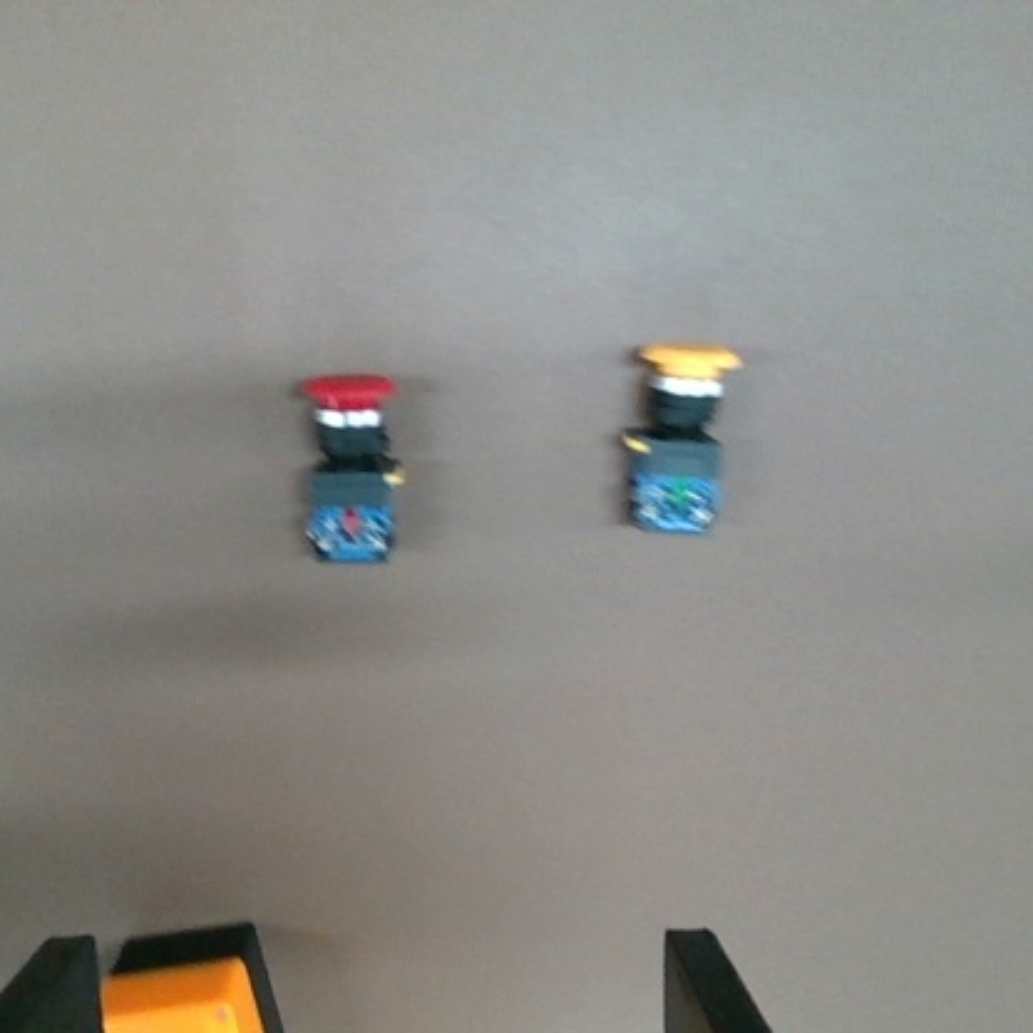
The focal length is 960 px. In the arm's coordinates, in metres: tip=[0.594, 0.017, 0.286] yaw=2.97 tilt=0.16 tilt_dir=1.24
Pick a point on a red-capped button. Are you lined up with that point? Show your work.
Red-capped button: at (348, 391)
Spot straight below the gripper: (431, 558)
Offset right in the picture ≈ -0.031 m
Offset up in the picture ≈ 0.078 m
Picture right, in the arm's axes = (cos(yaw), sin(yaw)) = (cos(2.97), sin(2.97)) = (-0.985, 0.171)
Picture up, in the arm's axes = (-sin(yaw), cos(yaw)) = (-0.171, -0.985)
Move = offset right * picture right + offset up * picture up = -0.031 * (-0.985, 0.171) + 0.078 * (-0.171, -0.985) = (0.017, -0.082) m
Target = tip + move = (0.594, 0.017) + (0.017, -0.082) = (0.611, -0.065) m
Distance to move = sqrt(0.017^2 + (-0.082)^2) = 0.084 m
Lined up (within 0.02 m)? 0.084 >= 0.02, so no
